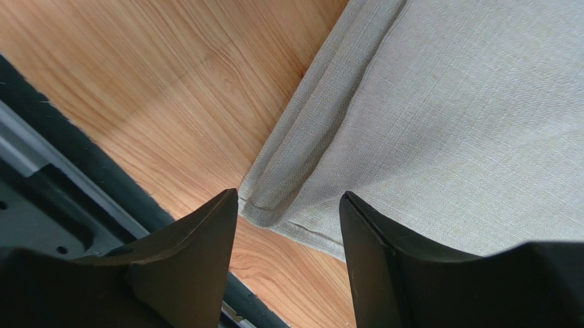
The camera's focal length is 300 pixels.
> Assess if point (261, 250) is at a larger distance from the camera than point (508, 74). Return a boolean.
True
> From the viewpoint of this shot, is point (64, 57) under 30 centimetres away? Return a boolean.
True
> what depth is point (336, 114) at
[cm]
Approx. 15.1 centimetres.
> Point (298, 72) — depth? [cm]
Approx. 14.2 centimetres.
